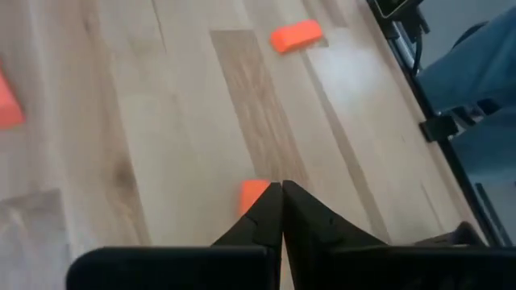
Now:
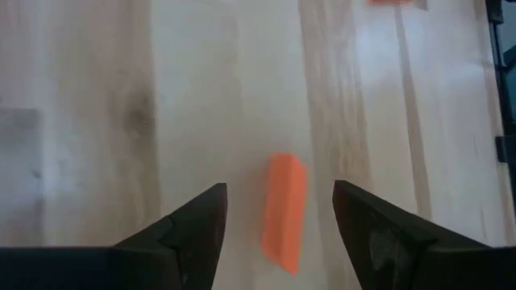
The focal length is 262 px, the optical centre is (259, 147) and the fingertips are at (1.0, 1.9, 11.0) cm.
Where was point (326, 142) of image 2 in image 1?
[265, 165]
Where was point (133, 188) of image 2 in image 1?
[127, 224]
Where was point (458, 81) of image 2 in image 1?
[371, 90]
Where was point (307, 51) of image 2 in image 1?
[236, 103]
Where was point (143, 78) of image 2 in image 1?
[121, 151]
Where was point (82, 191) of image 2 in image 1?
[93, 232]
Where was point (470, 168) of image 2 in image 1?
[401, 153]
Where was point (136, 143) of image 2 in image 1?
[123, 194]
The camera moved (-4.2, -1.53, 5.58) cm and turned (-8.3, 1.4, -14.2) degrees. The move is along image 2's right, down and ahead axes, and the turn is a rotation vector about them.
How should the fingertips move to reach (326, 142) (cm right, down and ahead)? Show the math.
Match in image 1: (265, 165)
Lens distortion: small
Corrected for the turn = (265, 165) rotated by (8.3, -1.4, 14.2) degrees = (259, 127)
Shift in x = 259 - 326 = -67 px
Pixels from centre = 259 - 259 = 0 px
Depth = (focal length * move right - pixels from centre * move ahead) / shift = (262 * (-4.2) - 0 * 5.58) / (-67) = (-1100.4 - 0) / (-67) = -1100.4 / (-67) = 16.4 cm
Right of the camera = (x - centre x) * depth / focal length = (326 - 259) * 16.4 / 262 = 4.2 cm
Down from the camera = (y - centre y) * depth / focal length = (142 - 147) * 16.4 / 262 = -0.3 cm
Offset = (right, down, depth) - fingertips = (4.2, -0.3, 16.4) - (1.0, 1.9, 11.0) = (3.2, -2.2, 5.4) cm
Between the fingers? no
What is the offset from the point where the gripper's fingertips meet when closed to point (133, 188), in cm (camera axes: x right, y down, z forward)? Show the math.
Match in image 1: (127, 224)
Lens distortion: small
Corrected for the turn = (127, 224) rotated by (8.3, -1.4, 14.2) degrees = (112, 151)
Shift in y = 151 - 188 = -37 px
Pixels from centre = 151 - 147 = 4 px
Depth = (focal length * move down - pixels from centre * move ahead) / shift = (262 * (-1.53) - 4 * 5.58) / (-37) = (-400.86 - 22.32) / (-37) = -423.18 / (-37) = 11.4 cm
Right of the camera = (x - centre x) * depth / focal length = (133 - 259) * 11.4 / 262 = -5.5 cm
Down from the camera = (y - centre y) * depth / focal length = (188 - 147) * 11.4 / 262 = 1.8 cm
Offset = (right, down, depth) - fingertips = (-5.5, 1.8, 11.4) - (1.0, 1.9, 11.0) = (-6.5, -0.1, 0.4) cm
Between the fingers? no
